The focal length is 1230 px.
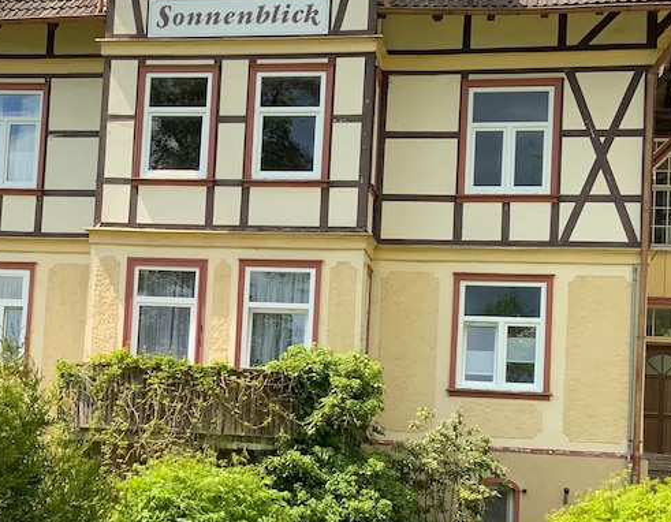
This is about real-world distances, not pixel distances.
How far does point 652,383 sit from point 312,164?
974 cm

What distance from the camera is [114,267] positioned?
19.5m

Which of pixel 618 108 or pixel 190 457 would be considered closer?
pixel 190 457

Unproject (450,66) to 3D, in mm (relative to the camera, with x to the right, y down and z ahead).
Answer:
(1824, -3134, 20445)

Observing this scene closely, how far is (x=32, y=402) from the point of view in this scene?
7.61 meters

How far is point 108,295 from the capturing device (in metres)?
19.4

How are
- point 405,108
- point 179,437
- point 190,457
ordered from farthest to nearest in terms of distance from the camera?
point 405,108 → point 179,437 → point 190,457

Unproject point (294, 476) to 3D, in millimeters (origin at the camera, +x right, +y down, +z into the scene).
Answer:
(-571, 2995, 16968)

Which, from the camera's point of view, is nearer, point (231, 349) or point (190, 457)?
point (190, 457)

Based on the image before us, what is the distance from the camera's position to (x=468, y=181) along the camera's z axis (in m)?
20.1

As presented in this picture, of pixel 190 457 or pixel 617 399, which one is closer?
pixel 190 457

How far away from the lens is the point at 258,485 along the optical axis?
12581 millimetres

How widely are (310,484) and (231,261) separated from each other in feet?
13.6

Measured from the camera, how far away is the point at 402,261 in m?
20.1

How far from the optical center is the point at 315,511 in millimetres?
16160

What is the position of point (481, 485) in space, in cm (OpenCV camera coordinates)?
(218, 339, 1860)

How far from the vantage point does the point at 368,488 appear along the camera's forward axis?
55.0 ft

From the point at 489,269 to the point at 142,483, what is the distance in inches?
347

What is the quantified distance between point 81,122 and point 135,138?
7.41 feet

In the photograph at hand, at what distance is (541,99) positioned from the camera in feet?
66.2

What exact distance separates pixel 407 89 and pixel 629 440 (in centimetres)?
658

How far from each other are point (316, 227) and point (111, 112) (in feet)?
12.6

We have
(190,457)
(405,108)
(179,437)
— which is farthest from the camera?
(405,108)
